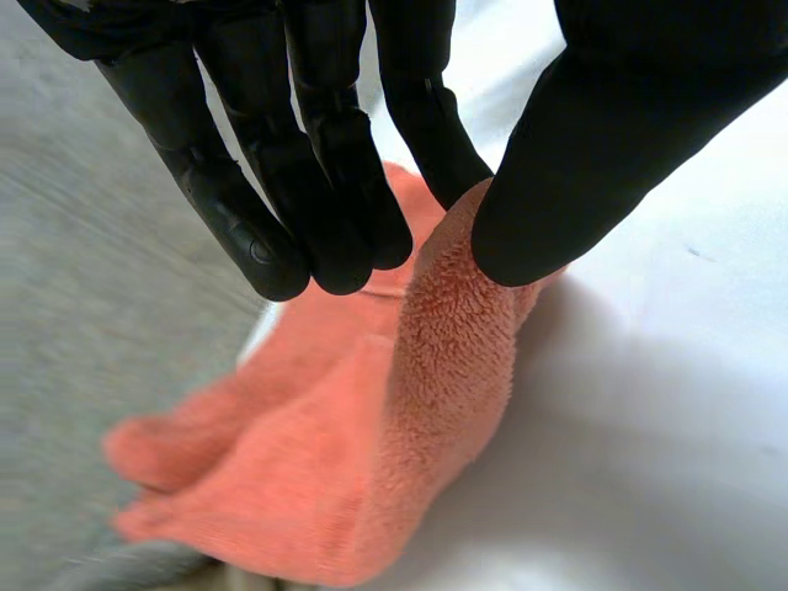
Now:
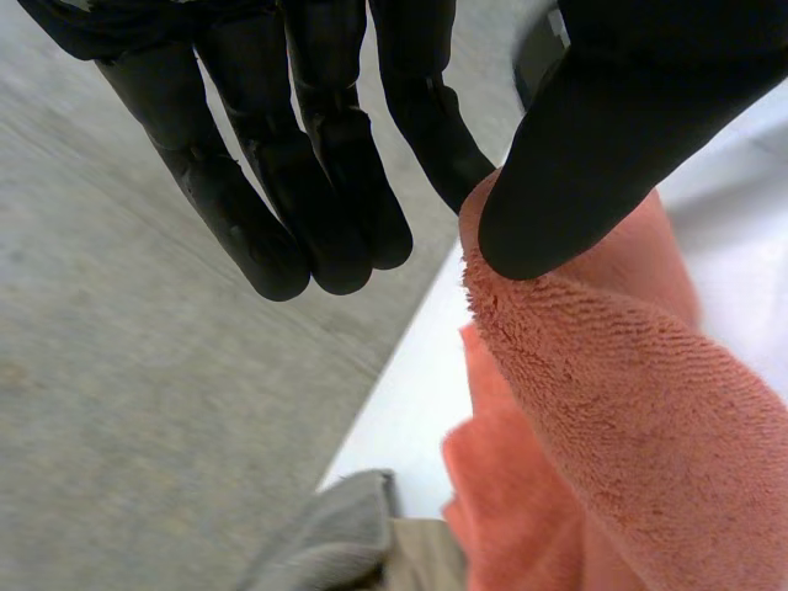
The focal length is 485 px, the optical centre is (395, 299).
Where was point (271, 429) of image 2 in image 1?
[128, 380]
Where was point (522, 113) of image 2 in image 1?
hidden
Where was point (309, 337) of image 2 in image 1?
[170, 271]
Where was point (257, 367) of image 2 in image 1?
[104, 309]
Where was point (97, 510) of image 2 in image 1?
out of view
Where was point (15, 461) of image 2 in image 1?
out of view
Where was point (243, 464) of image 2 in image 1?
[94, 423]
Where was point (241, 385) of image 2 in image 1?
[84, 331]
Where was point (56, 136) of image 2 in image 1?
out of view
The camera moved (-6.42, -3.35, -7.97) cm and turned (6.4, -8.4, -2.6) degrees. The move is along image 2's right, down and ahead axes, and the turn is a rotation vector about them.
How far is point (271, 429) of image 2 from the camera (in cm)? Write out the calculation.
In image 1: (128, 380)
Lens distortion: small
With the camera's turn undone = (128, 380) rotated by (-6.4, 8.4, 2.6) degrees = (205, 419)
Disparity in x = 205 - 271 = -66 px
Pixels from centre = 205 - 395 = -190 px
Depth = (focal length × move right - pixels from centre × move ahead) / disparity = (485 × (-6.42) - (-190) × (-7.97)) / (-66) = (-3113.7 - 1514.3) / (-66) = -4628 / (-66) = 70.1 cm
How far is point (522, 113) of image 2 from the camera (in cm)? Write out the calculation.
In image 1: hidden, so can't triangulate
Depth ≈ 99.4 cm
